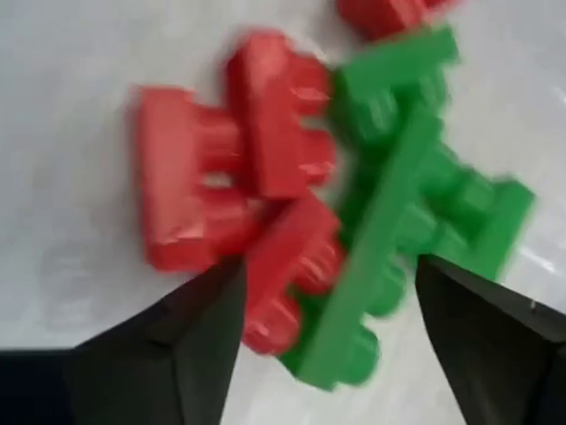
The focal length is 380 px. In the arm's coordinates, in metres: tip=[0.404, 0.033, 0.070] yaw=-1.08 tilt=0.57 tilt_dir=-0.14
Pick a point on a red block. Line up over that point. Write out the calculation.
Red block: pixel (295, 255)
Where the gripper would land: (290, 269)
Error right in the image: about 0.002 m
Error up in the image: about 0.006 m
Image right, in the arm's axes = (cos(yaw), sin(yaw)) = (cos(-1.08), sin(-1.08)) = (0.471, -0.882)
Image up, in the arm's axes = (-sin(yaw), cos(yaw)) = (0.882, 0.471)
Move = error right * image right + error up * image up = 0.002 * (0.471, -0.882) + 0.006 * (0.882, 0.471) = (0.006, 0.001) m
Target = tip + move = (0.404, 0.033) + (0.006, 0.001) = (0.410, 0.034) m
Distance to move = sqrt(0.006^2 + 0.001^2) = 0.006 m
Already lined up (within 0.02 m)? 0.006 < 0.02, so yes
